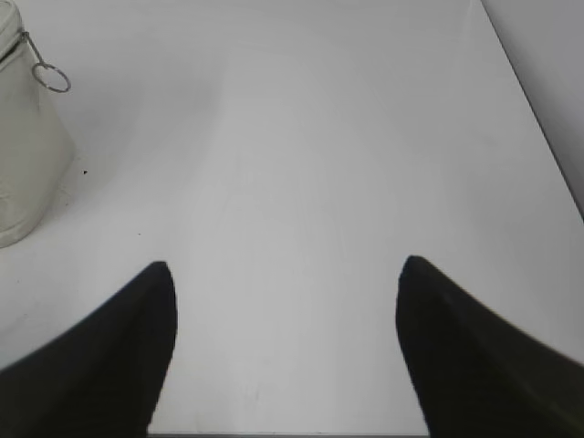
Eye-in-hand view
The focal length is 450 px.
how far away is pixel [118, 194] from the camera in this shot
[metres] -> 0.391 metres
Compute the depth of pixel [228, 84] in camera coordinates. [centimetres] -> 48.2 centimetres
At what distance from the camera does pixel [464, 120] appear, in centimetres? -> 46.6 centimetres
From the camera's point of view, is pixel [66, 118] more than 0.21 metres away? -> yes
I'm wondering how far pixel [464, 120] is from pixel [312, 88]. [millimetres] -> 163 millimetres
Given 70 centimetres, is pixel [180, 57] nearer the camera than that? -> yes
